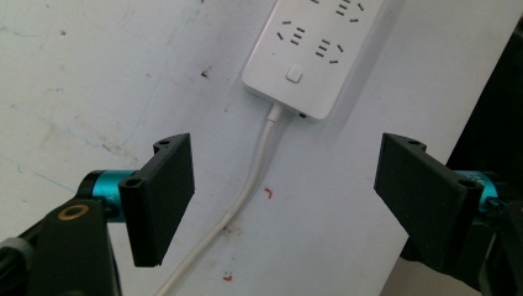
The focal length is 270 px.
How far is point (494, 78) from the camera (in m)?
0.267
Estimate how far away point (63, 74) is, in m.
0.276
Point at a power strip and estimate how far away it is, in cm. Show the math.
Location: (296, 70)
Opposite edges: (268, 21), (352, 63)
Size in the image = √((352 - 268)² + (63 - 21)²) = 94 px
Actual size ≈ 8.5 cm
Depth = focal length · actual size / size in the image = 270 · 8.5 / 94 = 24.4 cm
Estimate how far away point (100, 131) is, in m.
0.275
